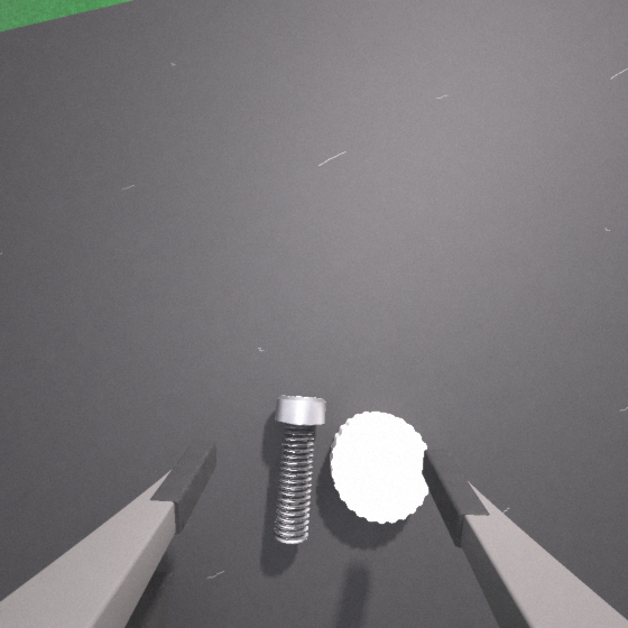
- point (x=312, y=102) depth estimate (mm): 271
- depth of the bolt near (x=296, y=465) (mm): 172
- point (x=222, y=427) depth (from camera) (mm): 200
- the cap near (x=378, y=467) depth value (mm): 175
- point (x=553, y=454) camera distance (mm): 195
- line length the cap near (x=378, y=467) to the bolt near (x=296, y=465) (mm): 48
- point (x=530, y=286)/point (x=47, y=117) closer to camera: point (x=530, y=286)
